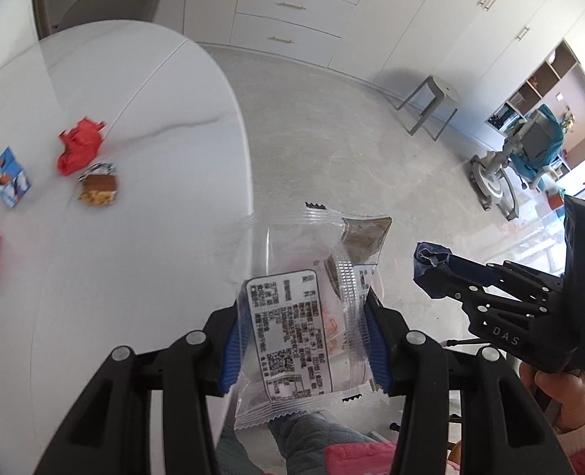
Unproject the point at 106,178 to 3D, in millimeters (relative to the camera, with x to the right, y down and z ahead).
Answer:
(-220, -67, 243)

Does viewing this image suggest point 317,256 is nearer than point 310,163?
Yes

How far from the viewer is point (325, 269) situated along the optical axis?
0.325ft

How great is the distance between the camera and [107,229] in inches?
9.37

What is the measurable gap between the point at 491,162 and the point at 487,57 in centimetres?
88.0

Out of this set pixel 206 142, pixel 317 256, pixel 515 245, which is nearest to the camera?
pixel 317 256

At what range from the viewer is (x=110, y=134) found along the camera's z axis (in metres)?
0.280

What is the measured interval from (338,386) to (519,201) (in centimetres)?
305.3

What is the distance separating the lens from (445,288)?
6.81 inches

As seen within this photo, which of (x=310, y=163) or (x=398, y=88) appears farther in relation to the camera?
(x=398, y=88)

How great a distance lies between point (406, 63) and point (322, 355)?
216.9 cm

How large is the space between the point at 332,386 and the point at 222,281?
185 millimetres

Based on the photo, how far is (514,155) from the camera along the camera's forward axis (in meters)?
1.303

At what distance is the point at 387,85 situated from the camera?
1.756 meters

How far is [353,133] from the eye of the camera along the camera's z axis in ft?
4.956

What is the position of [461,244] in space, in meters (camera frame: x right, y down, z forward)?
(1.075, 0.055, 1.405)

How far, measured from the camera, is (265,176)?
122.1cm
